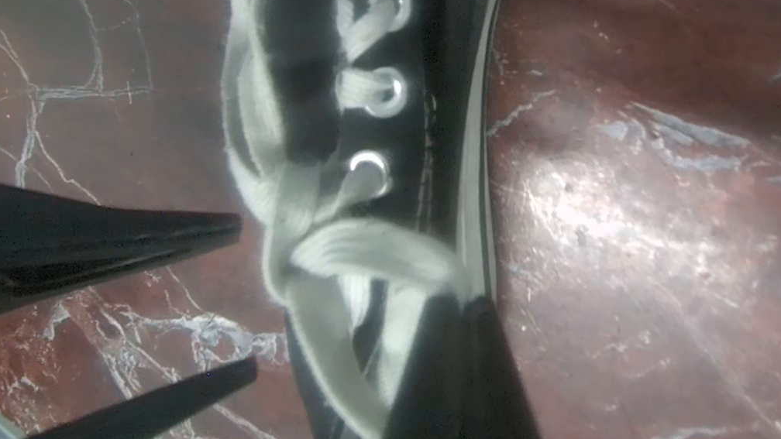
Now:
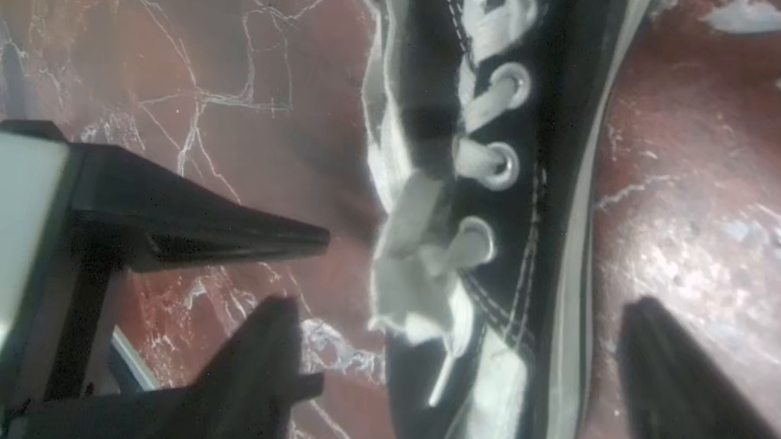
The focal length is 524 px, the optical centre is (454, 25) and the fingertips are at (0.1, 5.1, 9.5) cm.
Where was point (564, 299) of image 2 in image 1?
[464, 224]
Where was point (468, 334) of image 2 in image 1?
[369, 280]
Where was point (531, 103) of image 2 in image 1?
[415, 23]
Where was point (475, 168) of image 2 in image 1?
[361, 97]
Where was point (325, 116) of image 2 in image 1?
[194, 91]
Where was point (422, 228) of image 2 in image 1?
[310, 180]
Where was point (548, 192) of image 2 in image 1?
[439, 117]
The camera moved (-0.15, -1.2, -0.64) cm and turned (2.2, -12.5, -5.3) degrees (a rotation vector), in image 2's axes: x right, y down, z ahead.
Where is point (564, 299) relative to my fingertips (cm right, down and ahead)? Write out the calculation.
In image 1: (464, 224)
Lens distortion: small, but non-square pixels can throw off triangulation
Depth by eye ≈ 14.2 cm
Right of the camera ≈ 3.0 cm
Down from the camera ≈ 6.9 cm
From the fingertips = (right, down, depth) − fingertips = (3.0, 6.9, 14.2) − (0.1, 5.1, 9.5) = (2.9, 1.8, 4.7) cm
Would the fingertips close on that exact spot? no
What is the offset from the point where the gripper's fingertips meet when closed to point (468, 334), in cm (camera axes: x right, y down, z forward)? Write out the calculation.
In image 1: (369, 280)
Lens distortion: small, but non-square pixels can throw off triangulation
Depth by eye ≈ 12.7 cm
Right of the camera ≈ 0.4 cm
Down from the camera ≈ 7.0 cm
From the fingertips = (right, down, depth) − fingertips = (0.4, 7.0, 12.7) − (0.1, 5.1, 9.5) = (0.3, 1.9, 3.2) cm
Would the fingertips close on that exact spot? no
